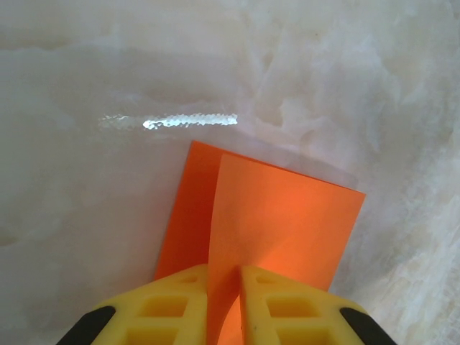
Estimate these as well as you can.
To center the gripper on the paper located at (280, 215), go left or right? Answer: Right.
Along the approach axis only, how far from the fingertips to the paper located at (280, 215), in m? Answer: Still 0.024 m.
